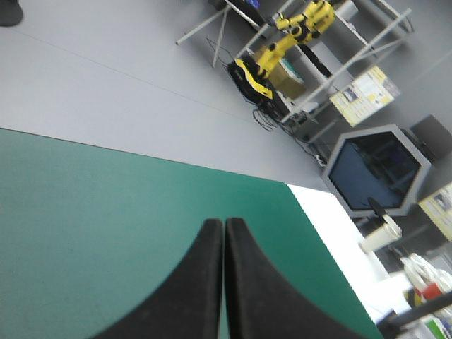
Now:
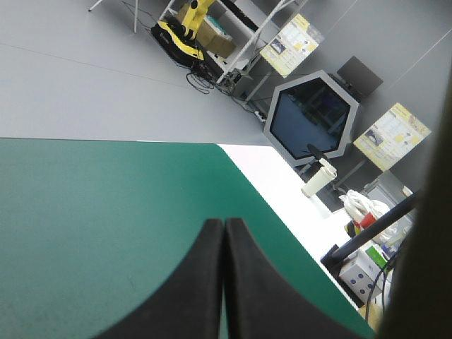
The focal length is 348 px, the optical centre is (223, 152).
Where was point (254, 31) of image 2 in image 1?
[327, 77]
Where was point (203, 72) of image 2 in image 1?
[269, 110]
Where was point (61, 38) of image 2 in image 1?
[148, 64]
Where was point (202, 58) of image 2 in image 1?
[271, 97]
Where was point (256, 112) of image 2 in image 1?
[317, 156]
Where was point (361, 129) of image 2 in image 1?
[428, 191]
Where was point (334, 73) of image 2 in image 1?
[407, 128]
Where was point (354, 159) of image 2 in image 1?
[416, 221]
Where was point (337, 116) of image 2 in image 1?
[402, 173]
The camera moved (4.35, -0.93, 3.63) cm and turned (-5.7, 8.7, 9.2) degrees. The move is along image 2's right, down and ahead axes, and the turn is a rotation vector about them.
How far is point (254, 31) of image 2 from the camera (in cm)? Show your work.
Match in image 1: (327, 77)
Lens distortion: small
With the camera's turn undone = (327, 77) rotated by (5.7, -8.7, -9.2) degrees = (258, 31)
Parallax in x = 258 - 254 = 4 px, too small to triangulate
Estimated depth ≈ 511.0 cm
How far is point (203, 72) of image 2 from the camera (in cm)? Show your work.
Match in image 1: (269, 110)
Lens distortion: small
With the camera's turn undone = (269, 110) rotated by (5.7, -8.7, -9.2) degrees = (206, 72)
Parallax in x = 206 - 203 = 3 px, too small to triangulate
Estimated depth ≈ 477.0 cm
